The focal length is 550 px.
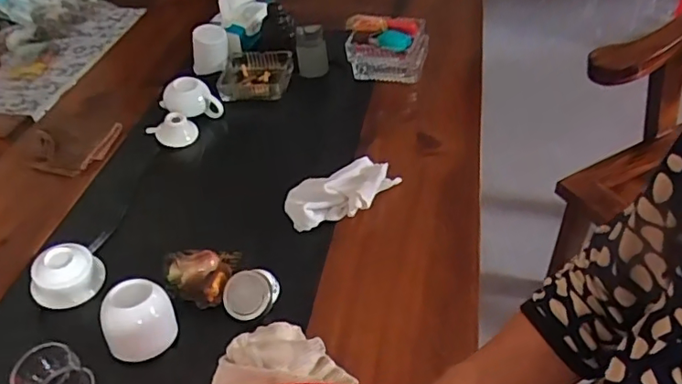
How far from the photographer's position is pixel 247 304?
2.094 ft

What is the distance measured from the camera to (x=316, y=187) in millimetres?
745

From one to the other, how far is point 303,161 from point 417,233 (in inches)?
15.26

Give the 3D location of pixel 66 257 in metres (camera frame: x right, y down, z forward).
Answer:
(-0.335, 0.080, 0.673)

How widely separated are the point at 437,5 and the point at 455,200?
695mm

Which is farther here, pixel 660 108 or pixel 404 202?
pixel 660 108

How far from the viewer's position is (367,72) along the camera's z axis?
0.97 meters

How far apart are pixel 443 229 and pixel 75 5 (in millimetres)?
1319

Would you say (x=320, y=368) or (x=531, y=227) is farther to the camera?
(x=531, y=227)

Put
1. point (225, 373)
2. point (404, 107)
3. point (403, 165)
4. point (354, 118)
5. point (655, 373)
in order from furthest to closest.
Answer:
point (354, 118)
point (404, 107)
point (403, 165)
point (225, 373)
point (655, 373)

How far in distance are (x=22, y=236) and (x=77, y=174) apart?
12.6 cm

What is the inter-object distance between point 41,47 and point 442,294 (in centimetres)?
135.5

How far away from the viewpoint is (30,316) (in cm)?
66.8

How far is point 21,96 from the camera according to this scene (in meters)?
1.33

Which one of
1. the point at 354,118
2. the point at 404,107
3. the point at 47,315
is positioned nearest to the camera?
the point at 47,315

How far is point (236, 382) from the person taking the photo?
1.818 feet

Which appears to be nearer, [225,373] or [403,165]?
[225,373]

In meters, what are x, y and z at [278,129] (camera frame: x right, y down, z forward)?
(-0.115, -0.115, 1.013)

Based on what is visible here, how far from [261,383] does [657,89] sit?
1168mm

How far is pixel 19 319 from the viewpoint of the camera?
66.3 centimetres

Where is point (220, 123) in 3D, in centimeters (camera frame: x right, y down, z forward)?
(-21.0, -11.9, 96.2)

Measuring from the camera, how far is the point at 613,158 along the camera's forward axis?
1238 millimetres

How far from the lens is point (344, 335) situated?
599 mm
